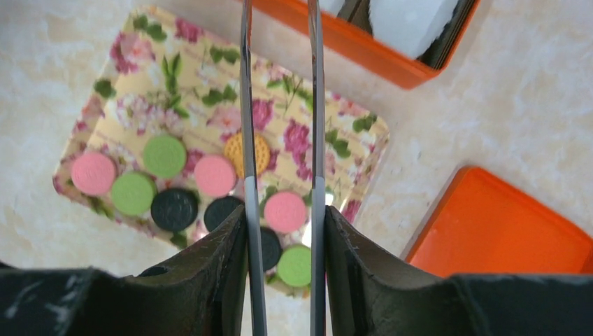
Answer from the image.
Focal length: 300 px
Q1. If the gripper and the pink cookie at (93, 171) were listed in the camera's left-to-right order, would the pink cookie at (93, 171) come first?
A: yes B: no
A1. A

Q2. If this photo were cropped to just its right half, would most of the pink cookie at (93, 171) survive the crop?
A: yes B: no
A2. B

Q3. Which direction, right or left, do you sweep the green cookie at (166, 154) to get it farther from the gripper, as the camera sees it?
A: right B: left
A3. B

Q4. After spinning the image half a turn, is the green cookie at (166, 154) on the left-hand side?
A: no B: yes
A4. A

